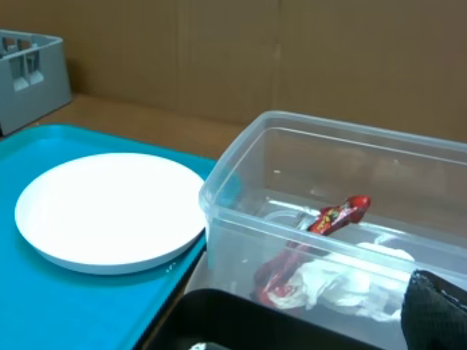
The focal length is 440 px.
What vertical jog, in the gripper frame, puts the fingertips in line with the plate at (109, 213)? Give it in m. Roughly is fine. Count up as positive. -0.18
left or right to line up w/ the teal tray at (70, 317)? left
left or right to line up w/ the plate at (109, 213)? left
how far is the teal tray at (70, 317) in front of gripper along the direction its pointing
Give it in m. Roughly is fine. 0.16
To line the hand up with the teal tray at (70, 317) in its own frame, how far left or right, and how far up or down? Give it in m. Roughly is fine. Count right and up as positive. [-0.09, -0.18]
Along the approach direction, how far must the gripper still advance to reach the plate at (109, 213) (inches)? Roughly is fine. 11
